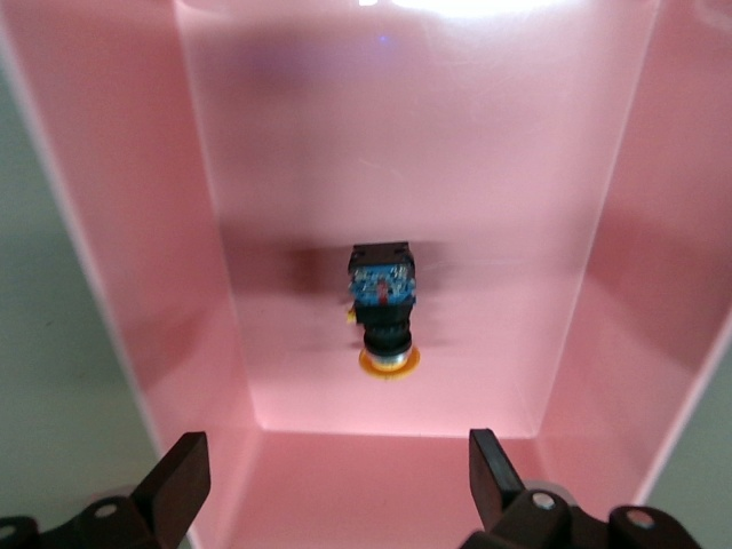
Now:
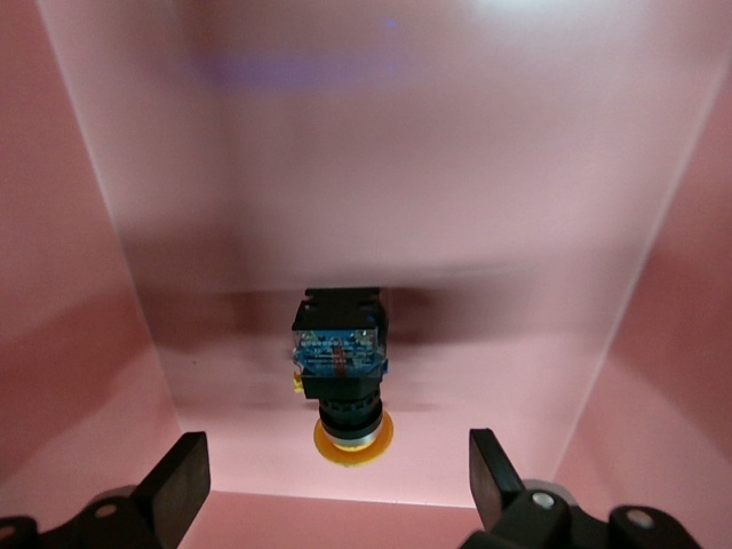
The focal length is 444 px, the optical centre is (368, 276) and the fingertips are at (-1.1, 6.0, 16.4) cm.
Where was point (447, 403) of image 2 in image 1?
[461, 338]
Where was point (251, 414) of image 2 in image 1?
[304, 357]
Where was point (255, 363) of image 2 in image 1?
[312, 309]
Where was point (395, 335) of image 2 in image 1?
[421, 279]
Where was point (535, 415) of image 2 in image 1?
[530, 345]
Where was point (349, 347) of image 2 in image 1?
[390, 279]
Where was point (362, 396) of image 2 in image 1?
[398, 320]
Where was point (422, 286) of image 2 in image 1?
[439, 240]
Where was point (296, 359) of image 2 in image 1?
[350, 293]
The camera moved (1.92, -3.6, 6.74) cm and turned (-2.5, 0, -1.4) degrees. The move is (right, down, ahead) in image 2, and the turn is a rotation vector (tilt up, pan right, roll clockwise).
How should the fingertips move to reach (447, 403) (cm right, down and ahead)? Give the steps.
In image 1: (461, 338)
Lens distortion: small
Without the rotation = (461, 338) rotated by (2.5, 0, 1.4) degrees = (459, 321)
Parallax in y = 321 - 403 = -82 px
Pixels from centre = 321 - 276 = 45 px
Depth = (focal length · move down - pixels from centre · move ahead) / parallax = (444 · (-3.6) - 45 · 6.74) / (-82) = (-1598.4 - 303.3) / (-82) = -1901.7 / (-82) = 23.2 cm
Right of the camera = (x - centre x) · depth / focal length = (447 - 368) · 23.2 / 444 = 4.1 cm
Down from the camera = (y - centre y) · depth / focal length = (403 - 276) · 23.2 / 444 = 6.6 cm
Offset = (right, down, depth) - fingertips = (4.1, 6.6, 23.2) - (-1.1, 6.0, 16.4) = (5.2, 0.6, 6.8) cm
Between the fingers? no
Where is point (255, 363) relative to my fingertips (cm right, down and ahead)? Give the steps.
In image 1: (312, 309)
Lens distortion: small
Without the rotation = (312, 309) rotated by (2.5, 0, 1.4) degrees = (312, 288)
Parallax in y = 288 - 363 = -75 px
Pixels from centre = 288 - 276 = 12 px
Depth = (focal length · move down - pixels from centre · move ahead) / parallax = (444 · (-3.6) - 12 · 6.74) / (-75) = (-1598.4 - 80.88) / (-75) = -1679.28 / (-75) = 22.4 cm
Right of the camera = (x - centre x) · depth / focal length = (255 - 368) · 22.4 / 444 = -5.7 cm
Down from the camera = (y - centre y) · depth / focal length = (363 - 276) · 22.4 / 444 = 4.4 cm
Offset = (right, down, depth) - fingertips = (-5.7, 4.4, 22.4) - (-1.1, 6.0, 16.4) = (-4.6, -1.6, 6.0) cm
Between the fingers? no
